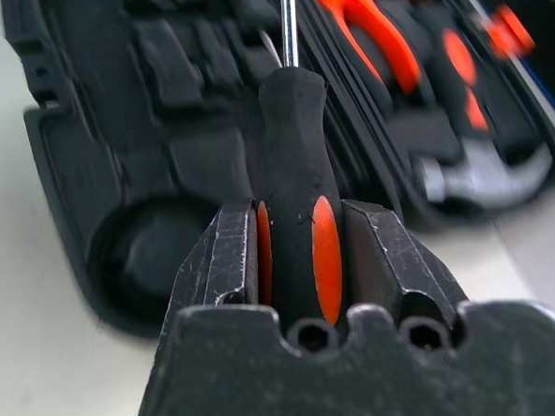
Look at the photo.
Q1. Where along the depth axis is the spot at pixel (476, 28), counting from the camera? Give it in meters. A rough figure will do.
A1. Roughly 0.27 m.

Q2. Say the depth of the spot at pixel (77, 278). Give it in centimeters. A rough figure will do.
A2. Roughly 13 cm.

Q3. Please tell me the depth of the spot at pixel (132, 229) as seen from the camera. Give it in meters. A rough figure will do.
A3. Roughly 0.15 m.

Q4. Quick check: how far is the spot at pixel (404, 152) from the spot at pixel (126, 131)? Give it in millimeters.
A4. Roughly 142 mm.

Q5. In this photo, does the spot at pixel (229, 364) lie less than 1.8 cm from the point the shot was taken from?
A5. No.

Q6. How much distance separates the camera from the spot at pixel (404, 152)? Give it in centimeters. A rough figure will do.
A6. Roughly 20 cm.

